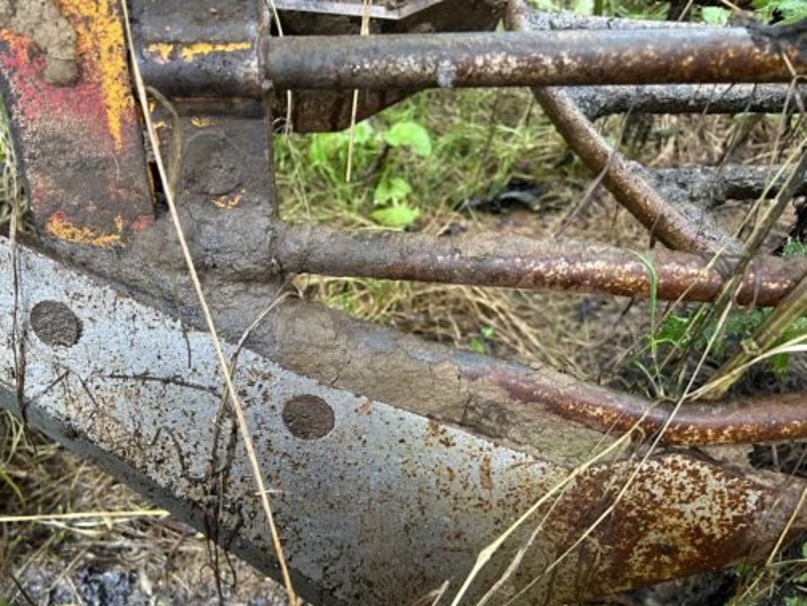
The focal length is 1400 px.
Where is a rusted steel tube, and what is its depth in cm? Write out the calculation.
Position in the image: (527, 56)
Edge pixels: (263, 61), (796, 56)
Size in the image = √((796 − 263)² + (61 − 56)²) = 533 px
Real size ≈ 25.1 cm
Distance = focal length × real size ÷ size in the image = 1400 × 25.1 ÷ 533 = 65.9 cm
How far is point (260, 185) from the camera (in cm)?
72.9
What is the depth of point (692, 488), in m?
0.726
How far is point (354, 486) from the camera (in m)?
0.731
